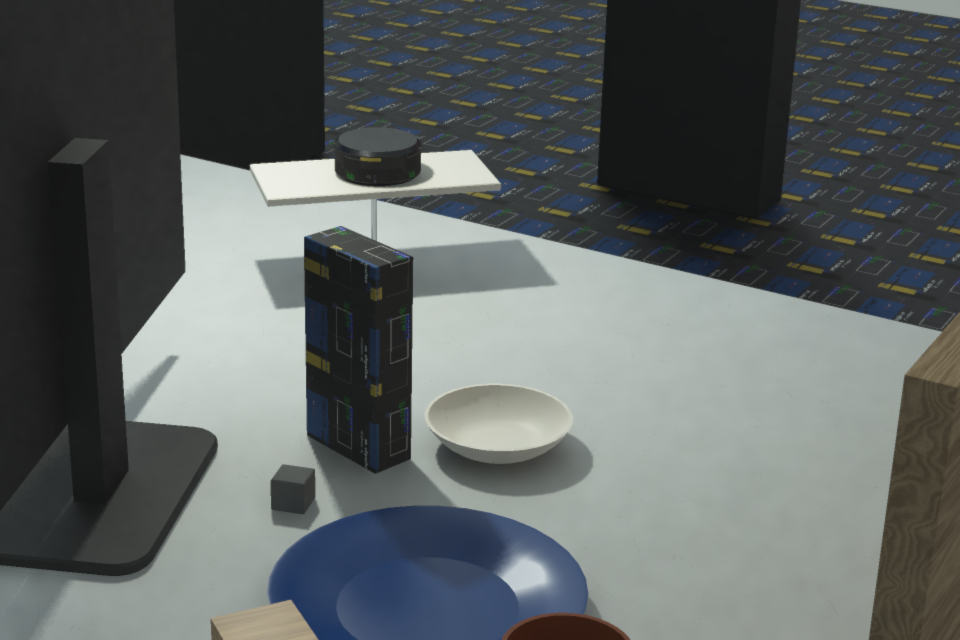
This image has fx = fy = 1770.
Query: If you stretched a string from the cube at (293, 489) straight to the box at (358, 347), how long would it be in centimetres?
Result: Around 12 centimeters.
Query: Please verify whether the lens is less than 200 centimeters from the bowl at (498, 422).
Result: Yes.
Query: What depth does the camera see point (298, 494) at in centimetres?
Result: Around 134 centimeters.
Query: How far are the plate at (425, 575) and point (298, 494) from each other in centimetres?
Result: Around 13 centimeters.
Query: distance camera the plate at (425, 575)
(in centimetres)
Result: Around 127 centimeters.
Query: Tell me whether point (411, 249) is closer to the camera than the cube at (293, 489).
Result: No.
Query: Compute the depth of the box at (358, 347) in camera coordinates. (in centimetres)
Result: Around 138 centimeters.
